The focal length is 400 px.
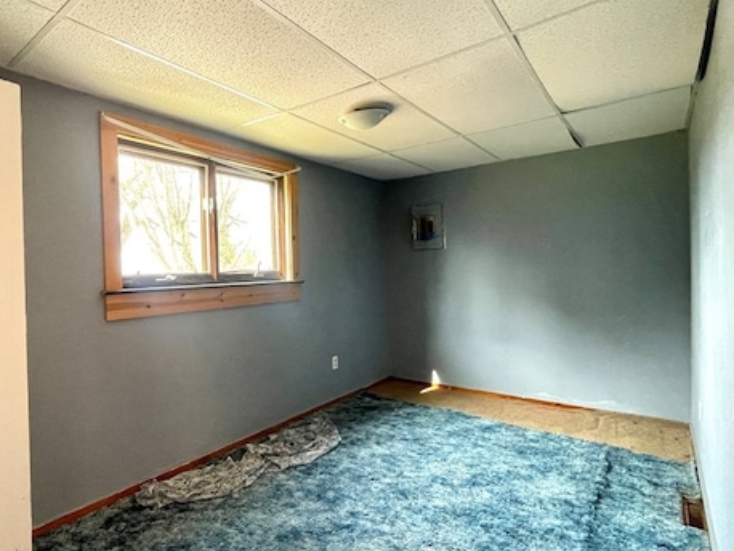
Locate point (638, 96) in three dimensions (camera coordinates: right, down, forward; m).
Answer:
(1.50, -1.02, 2.54)

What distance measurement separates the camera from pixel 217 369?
2.60 m

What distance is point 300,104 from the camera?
2244mm

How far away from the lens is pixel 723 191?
5.34 ft

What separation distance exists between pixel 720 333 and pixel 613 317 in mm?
1923

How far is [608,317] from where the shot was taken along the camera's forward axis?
3563 millimetres

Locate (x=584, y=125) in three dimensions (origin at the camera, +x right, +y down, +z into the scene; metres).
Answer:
(1.44, -1.04, 3.01)

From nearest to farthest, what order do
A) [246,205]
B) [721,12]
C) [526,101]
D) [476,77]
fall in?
[721,12]
[476,77]
[526,101]
[246,205]

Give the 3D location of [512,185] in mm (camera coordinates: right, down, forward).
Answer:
(1252, -823, 3857)

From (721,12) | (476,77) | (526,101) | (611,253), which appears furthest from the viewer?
(611,253)

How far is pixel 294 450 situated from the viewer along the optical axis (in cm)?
267

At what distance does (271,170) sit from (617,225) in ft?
9.06

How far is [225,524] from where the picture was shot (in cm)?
186

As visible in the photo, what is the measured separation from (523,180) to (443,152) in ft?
2.77

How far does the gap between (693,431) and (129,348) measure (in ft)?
11.8

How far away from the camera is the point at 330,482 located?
2299 mm

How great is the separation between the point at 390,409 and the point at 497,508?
148cm

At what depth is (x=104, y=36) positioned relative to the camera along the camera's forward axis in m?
1.43

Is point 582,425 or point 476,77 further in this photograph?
point 582,425

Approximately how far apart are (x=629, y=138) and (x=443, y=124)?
161 centimetres

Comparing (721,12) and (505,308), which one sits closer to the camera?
(721,12)

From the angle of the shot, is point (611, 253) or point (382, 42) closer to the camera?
point (382, 42)

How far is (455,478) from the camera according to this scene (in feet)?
7.98
